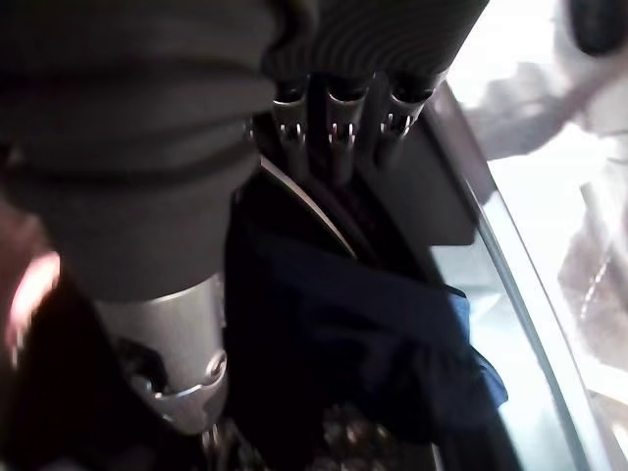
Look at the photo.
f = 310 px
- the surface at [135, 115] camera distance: 0.05 m.
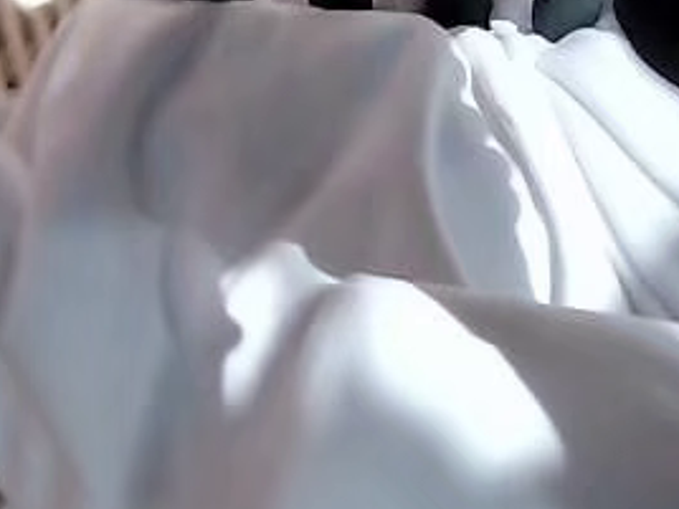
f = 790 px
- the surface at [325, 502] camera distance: 0.12 m.
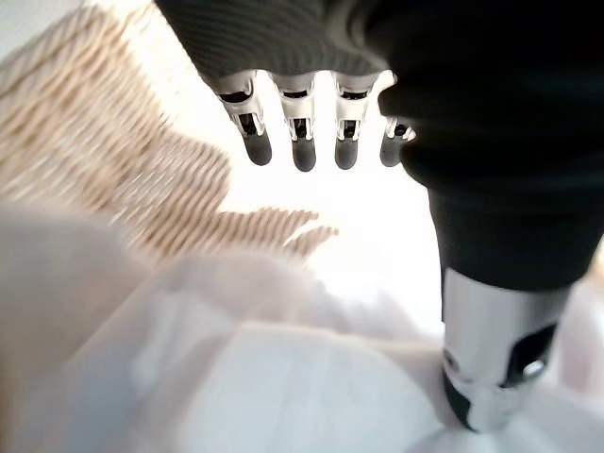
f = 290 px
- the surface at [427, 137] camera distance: 0.06 m.
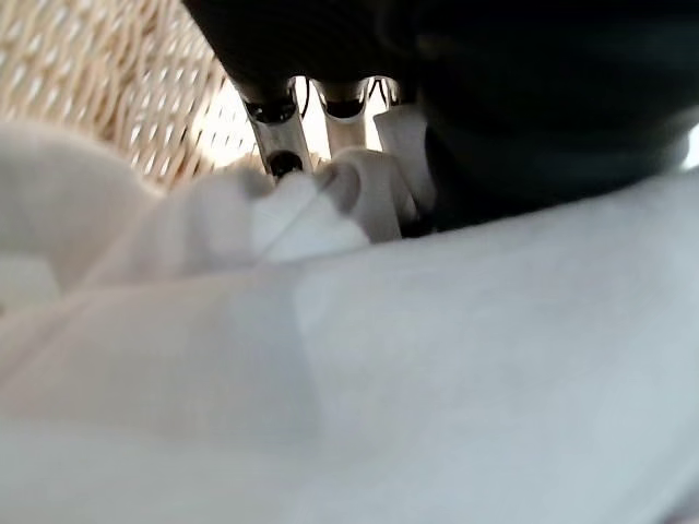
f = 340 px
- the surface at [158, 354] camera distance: 0.08 m.
